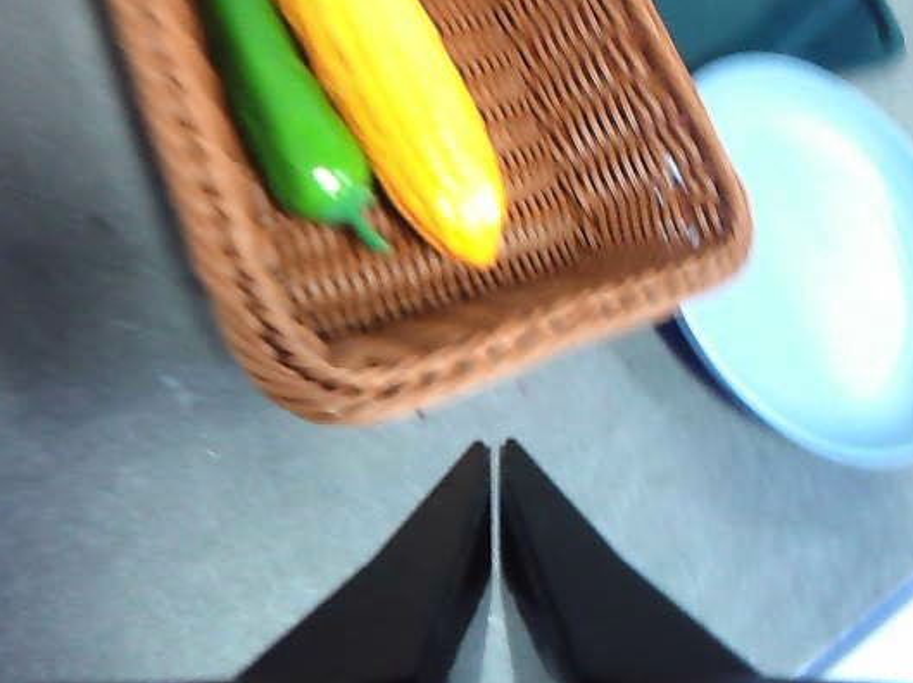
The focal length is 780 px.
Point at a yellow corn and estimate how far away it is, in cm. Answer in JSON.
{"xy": [358, 18], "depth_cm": 27.3}
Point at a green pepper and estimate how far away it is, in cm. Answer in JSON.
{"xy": [313, 161], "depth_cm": 26.2}
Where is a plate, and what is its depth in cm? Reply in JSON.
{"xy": [846, 333], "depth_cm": 39.3}
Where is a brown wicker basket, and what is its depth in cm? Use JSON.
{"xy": [630, 219], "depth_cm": 32.7}
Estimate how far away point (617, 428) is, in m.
0.323
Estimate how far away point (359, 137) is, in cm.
27.6
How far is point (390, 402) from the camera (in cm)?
21.6
